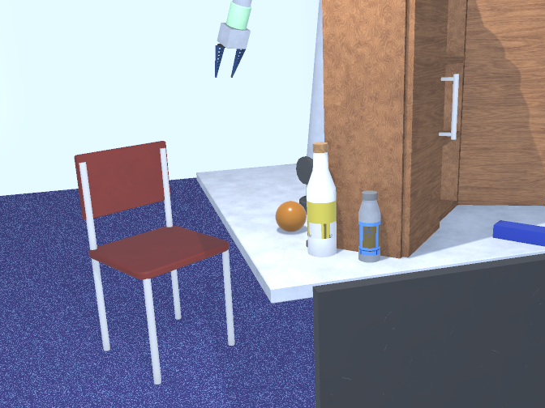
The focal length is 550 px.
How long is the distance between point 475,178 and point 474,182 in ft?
0.037

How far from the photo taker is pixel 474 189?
1439 millimetres

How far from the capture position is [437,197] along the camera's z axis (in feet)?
4.052

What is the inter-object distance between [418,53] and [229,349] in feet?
5.365

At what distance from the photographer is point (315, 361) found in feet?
2.352

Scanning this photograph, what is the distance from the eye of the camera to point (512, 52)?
133.7 centimetres

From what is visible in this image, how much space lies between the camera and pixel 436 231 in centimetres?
126.3

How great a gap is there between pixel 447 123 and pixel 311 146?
0.356 metres

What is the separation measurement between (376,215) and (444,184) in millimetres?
468

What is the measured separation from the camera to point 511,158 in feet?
4.599

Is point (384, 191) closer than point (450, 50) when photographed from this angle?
Yes

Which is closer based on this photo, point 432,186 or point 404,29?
point 404,29

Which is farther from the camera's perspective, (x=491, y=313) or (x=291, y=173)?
(x=291, y=173)

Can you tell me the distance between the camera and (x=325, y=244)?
1.122 m

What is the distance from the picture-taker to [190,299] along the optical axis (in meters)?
2.818

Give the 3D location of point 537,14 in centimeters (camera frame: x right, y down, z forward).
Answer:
(62.3, -44.6, 130.6)

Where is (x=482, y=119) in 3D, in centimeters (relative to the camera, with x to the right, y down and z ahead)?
(52.7, -21.3, 139.1)

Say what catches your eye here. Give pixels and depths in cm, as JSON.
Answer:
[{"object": "ball", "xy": [290, 216], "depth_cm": 125.8}, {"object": "block", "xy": [526, 233], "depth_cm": 115.6}, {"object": "bottle", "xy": [321, 206], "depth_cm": 110.1}]
